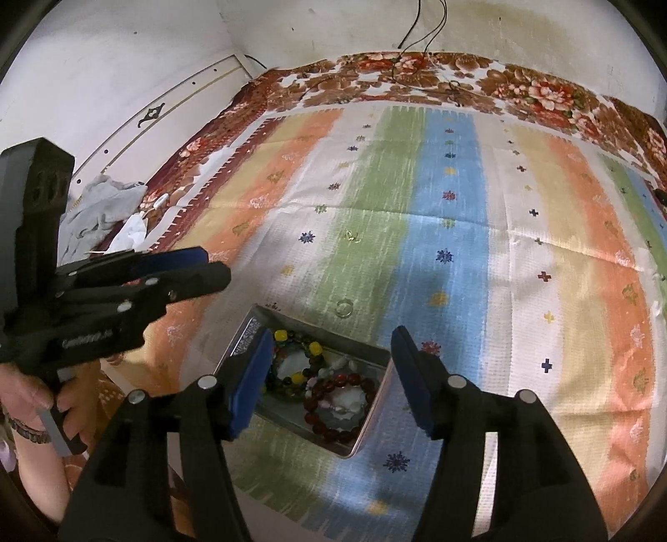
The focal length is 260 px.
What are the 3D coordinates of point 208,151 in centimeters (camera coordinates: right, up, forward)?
(-38.6, 36.8, 66.1)

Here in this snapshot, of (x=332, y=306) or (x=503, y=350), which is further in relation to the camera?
(x=332, y=306)

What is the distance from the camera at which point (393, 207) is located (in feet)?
1.175

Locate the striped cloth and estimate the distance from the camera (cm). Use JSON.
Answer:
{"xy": [520, 249], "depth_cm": 27.1}

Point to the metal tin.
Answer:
[367,429]

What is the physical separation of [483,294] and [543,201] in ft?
0.738

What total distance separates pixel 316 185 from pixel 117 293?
1.254 feet

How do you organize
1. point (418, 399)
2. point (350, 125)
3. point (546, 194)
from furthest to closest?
point (350, 125)
point (546, 194)
point (418, 399)

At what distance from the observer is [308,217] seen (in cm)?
38.5

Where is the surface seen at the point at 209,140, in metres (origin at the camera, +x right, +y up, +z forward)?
(-0.413, 0.434, 0.707)

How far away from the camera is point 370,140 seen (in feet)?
1.569

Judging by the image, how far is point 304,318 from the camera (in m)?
0.294

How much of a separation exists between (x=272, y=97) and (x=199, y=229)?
681 mm

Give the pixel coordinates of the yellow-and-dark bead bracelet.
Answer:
[294, 360]

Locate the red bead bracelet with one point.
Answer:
(340, 407)

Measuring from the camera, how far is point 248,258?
0.361 metres

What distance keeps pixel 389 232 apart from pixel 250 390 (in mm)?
292

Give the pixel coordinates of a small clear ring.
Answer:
(344,308)

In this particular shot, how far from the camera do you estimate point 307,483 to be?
0.188 m

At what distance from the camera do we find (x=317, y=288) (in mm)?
313

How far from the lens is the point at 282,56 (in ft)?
2.937

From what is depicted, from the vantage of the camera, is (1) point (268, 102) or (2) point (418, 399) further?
(1) point (268, 102)
